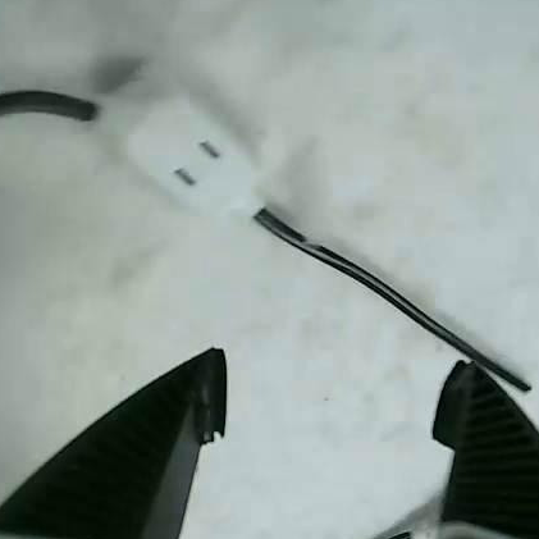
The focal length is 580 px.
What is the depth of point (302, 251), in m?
0.226
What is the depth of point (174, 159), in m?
0.218
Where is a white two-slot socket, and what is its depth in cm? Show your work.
Pixel: (190, 154)
Edges: (146, 115), (254, 212)
Apparent size = sqrt((254 - 146)**2 + (212 - 115)**2) = 145 px
Physical size ~ 5.4 cm
Depth = focal length * physical size / apparent size = 580 * 5.4 / 145 = 21.6 cm
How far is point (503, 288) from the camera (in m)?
0.234
